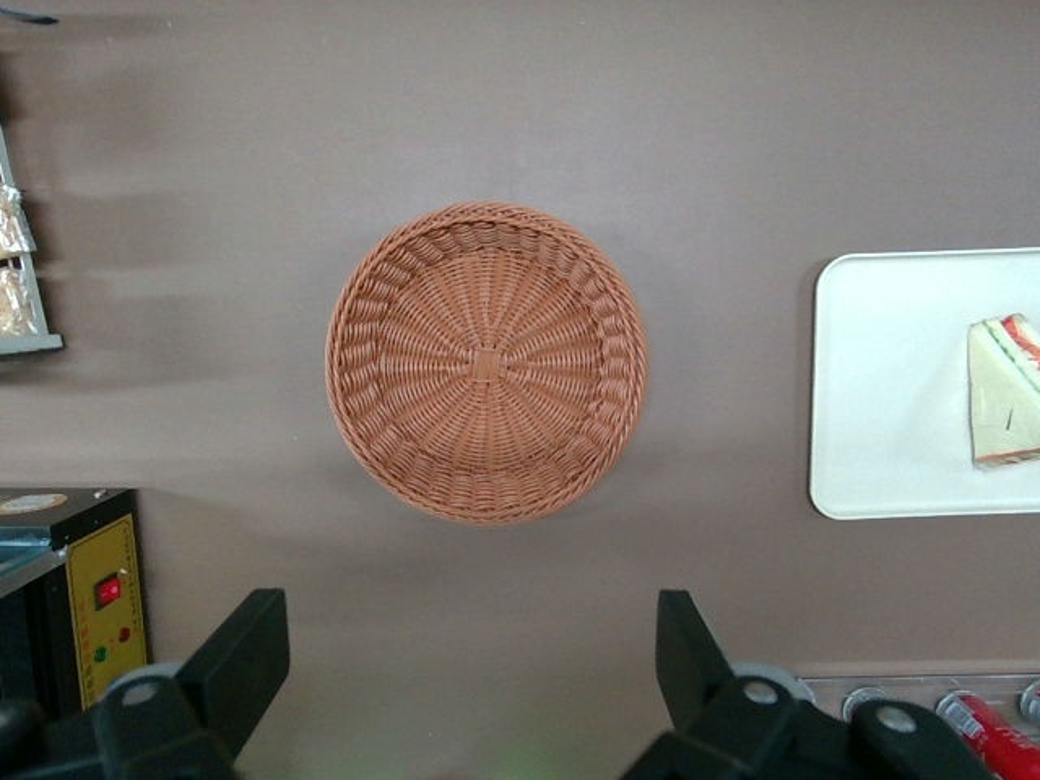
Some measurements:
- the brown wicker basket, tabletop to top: 0.048 m
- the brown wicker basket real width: 0.291 m
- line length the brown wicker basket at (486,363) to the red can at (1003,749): 0.597 m
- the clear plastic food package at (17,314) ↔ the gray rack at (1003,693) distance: 1.064 m
